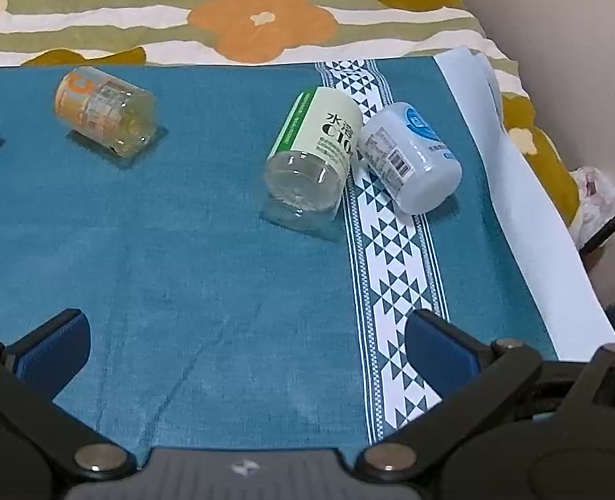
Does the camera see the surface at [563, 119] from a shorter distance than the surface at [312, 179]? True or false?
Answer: False
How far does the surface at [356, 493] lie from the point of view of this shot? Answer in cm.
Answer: 5.5 cm
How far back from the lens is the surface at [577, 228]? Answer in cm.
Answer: 66.9 cm
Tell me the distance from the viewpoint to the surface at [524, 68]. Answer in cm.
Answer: 95.4 cm
